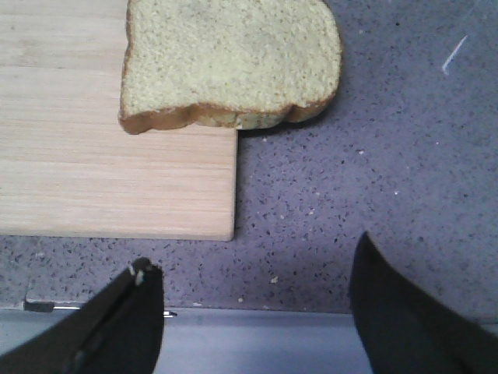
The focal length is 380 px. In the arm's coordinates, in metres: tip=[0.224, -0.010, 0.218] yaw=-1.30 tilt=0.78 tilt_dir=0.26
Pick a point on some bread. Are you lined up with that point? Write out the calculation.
Bread: pixel (241, 64)
Spot straight below the gripper: (253, 314)
Error right in the picture ≈ -0.005 m
Error up in the picture ≈ 0.148 m
Picture right, in the arm's axes = (cos(yaw), sin(yaw)) = (cos(-1.30), sin(-1.30)) = (0.267, -0.964)
Picture up, in the arm's axes = (-sin(yaw), cos(yaw)) = (0.964, 0.267)
Move = error right · picture right + error up · picture up = -0.005 · (0.267, -0.964) + 0.148 · (0.964, 0.267) = (0.141, 0.044) m
Goal = tip + move = (0.224, -0.010) + (0.141, 0.044) = (0.365, 0.034) m
Length of the move = √(0.141² + 0.044²) = 0.148 m
Lined up (within 0.02 m)? 0.148 ≥ 0.02, so no
